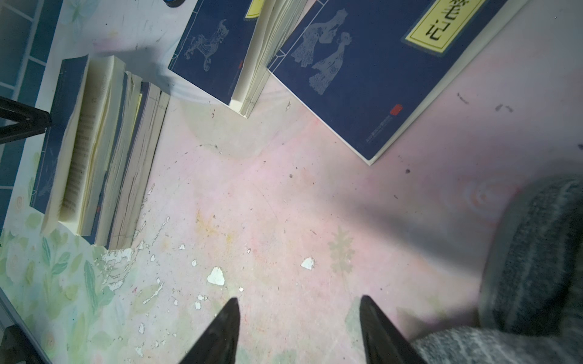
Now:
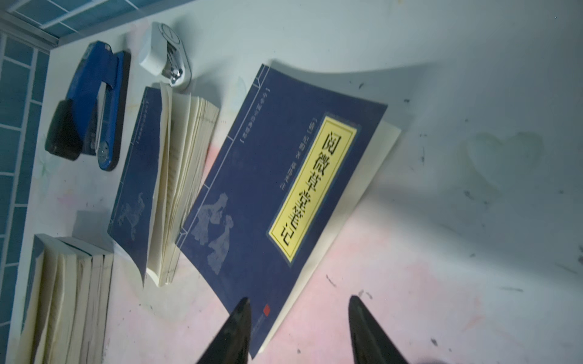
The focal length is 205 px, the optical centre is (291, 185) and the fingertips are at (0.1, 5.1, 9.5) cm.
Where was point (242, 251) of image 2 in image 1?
[360, 66]
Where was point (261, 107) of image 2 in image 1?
out of view
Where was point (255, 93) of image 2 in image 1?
out of view
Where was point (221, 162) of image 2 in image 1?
out of view
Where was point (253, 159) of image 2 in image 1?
out of view
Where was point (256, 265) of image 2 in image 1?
[380, 76]
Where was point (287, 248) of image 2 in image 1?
[436, 42]
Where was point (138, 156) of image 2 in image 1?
out of view
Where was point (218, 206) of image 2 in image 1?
[333, 24]
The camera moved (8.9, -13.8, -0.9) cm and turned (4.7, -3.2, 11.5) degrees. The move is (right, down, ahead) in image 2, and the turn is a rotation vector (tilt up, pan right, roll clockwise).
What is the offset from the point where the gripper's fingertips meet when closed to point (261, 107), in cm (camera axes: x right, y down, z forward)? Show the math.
Match in image 1: out of view, so can't triangulate
Estimated depth ≈ 18.1 cm
Right of the camera ≈ -2.6 cm
Down from the camera ≈ -6.5 cm
Offset = (right, down, depth) - fingertips = (-2.6, -6.5, 18.1) - (0.1, 5.1, 9.5) = (-2.7, -11.6, 8.6) cm
Between the fingers? no
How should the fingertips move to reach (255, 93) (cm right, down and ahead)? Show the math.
Match in image 1: out of view, so can't triangulate
Estimated depth ≈ 18.5 cm
Right of the camera ≈ -3.2 cm
Down from the camera ≈ -7.7 cm
Offset = (right, down, depth) - fingertips = (-3.2, -7.7, 18.5) - (0.1, 5.1, 9.5) = (-3.3, -12.8, 9.0) cm
Between the fingers? no
